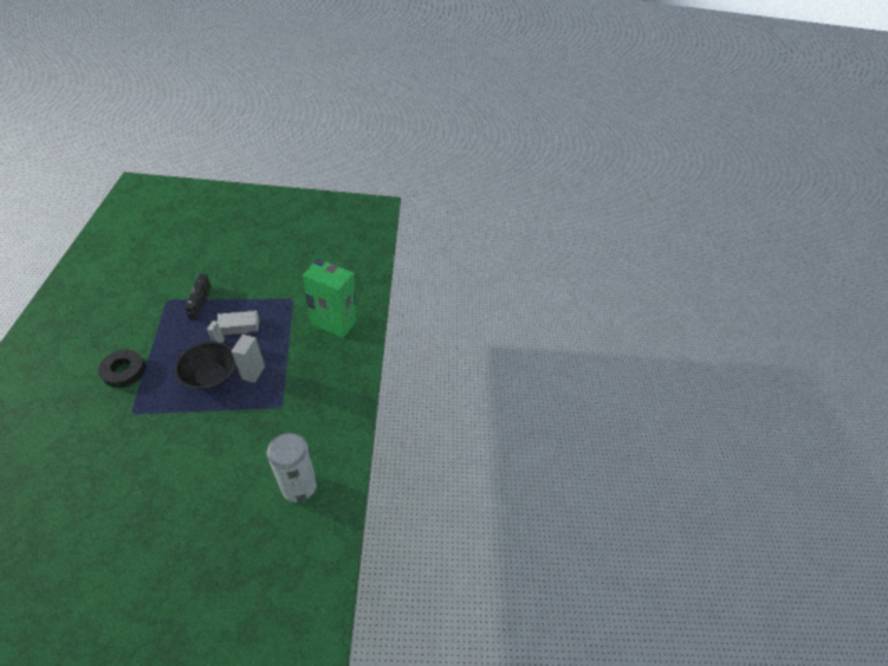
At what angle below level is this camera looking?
~51°.

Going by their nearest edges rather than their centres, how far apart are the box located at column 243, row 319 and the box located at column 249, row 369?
~0.07 m.

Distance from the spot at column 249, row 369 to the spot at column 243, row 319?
~0.13 m.

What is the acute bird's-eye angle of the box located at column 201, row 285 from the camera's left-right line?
~90°.

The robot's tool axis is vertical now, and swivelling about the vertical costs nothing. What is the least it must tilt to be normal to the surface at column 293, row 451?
~1°.

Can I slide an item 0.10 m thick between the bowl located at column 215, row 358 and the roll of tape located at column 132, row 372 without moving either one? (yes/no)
No.

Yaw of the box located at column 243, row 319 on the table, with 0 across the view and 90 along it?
~12°.

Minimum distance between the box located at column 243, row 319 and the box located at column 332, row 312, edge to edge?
~0.10 m.

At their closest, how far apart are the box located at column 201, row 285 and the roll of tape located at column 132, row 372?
~0.11 m.

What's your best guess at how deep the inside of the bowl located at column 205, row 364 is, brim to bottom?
~0.03 m.

